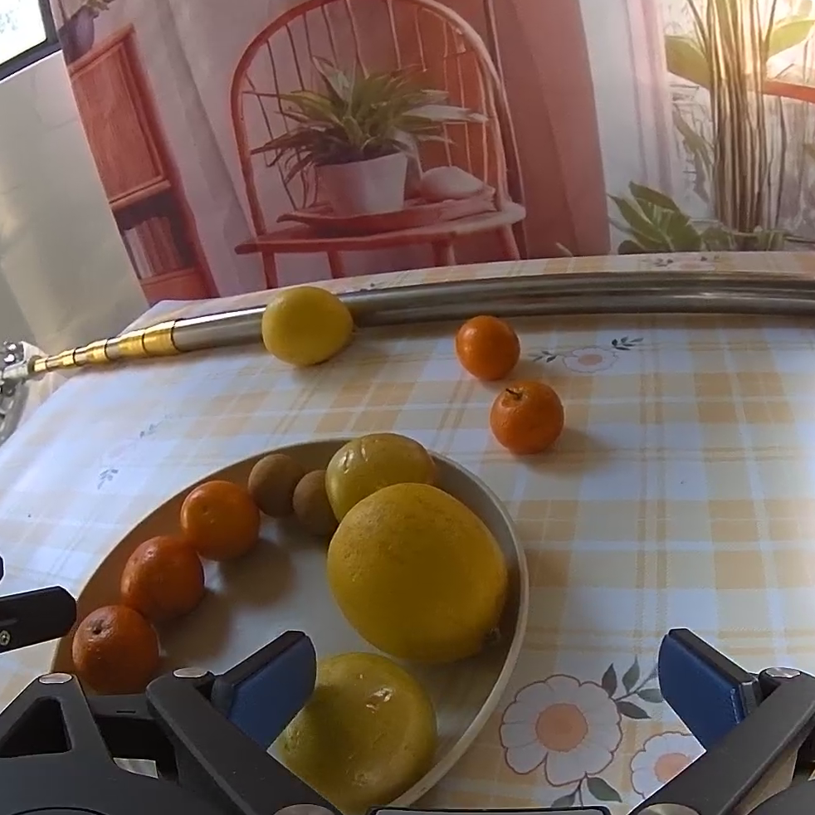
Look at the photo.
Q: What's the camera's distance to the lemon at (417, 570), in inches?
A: 7.2 inches, roughly.
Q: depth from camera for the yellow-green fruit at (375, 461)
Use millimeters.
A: Close to 234 millimeters.
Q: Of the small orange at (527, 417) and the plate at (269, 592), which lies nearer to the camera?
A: The nearer one is the plate.
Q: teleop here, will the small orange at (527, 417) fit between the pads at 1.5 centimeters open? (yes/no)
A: No.
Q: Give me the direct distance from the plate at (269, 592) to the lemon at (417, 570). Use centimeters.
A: The distance is about 9.6 centimeters.
